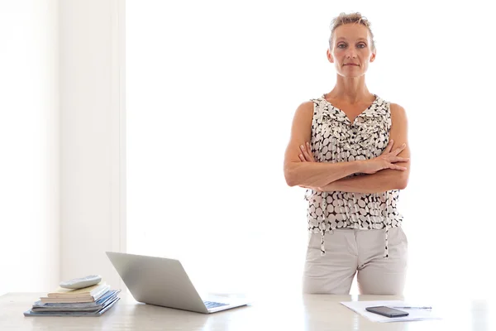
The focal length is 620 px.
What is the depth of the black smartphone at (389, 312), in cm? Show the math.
Edge pixels: (366, 307), (406, 316)
Real size across the view ≈ 11.4 cm
Size in pixels = √((406 − 366)² + (316 − 307)²) = 41 px
Depth = focal length × real size ÷ size in pixels = 620 × 11.4 ÷ 41 = 172.4 cm
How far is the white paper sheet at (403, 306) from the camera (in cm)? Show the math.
Edge pixels: (340, 303), (441, 317)
Real size across the view ≈ 28.9 cm
Size in pixels = √((441 − 340)² + (317 − 303)²) = 102 px
Depth = focal length × real size ÷ size in pixels = 620 × 28.9 ÷ 102 = 175.7 cm
